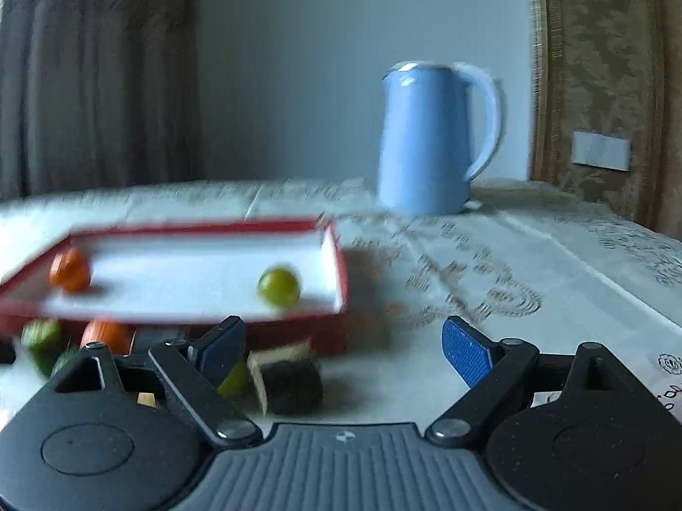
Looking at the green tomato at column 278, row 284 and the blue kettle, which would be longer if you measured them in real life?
The blue kettle

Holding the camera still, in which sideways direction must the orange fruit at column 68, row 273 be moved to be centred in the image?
Right

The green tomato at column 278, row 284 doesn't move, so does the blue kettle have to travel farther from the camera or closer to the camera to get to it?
Closer

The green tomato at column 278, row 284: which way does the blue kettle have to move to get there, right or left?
Left

